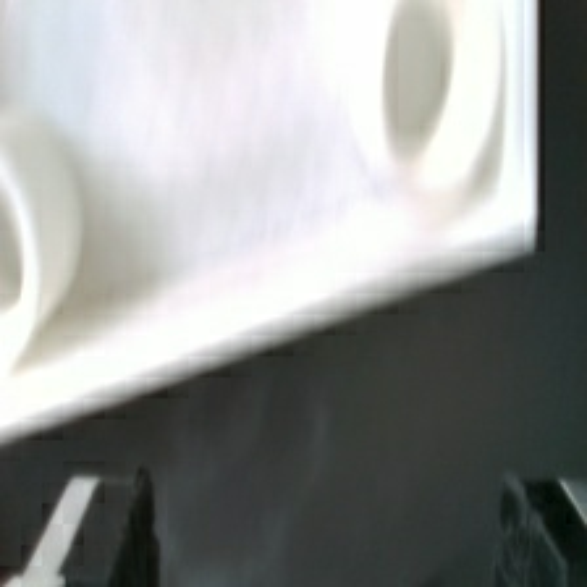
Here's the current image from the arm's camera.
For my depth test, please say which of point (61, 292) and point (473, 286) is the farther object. point (473, 286)
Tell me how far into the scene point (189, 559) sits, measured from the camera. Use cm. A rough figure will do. approx. 15 cm
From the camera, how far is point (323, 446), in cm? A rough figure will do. approx. 15 cm
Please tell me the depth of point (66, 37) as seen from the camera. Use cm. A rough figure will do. approx. 12 cm
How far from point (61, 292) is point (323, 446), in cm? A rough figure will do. approx. 9 cm
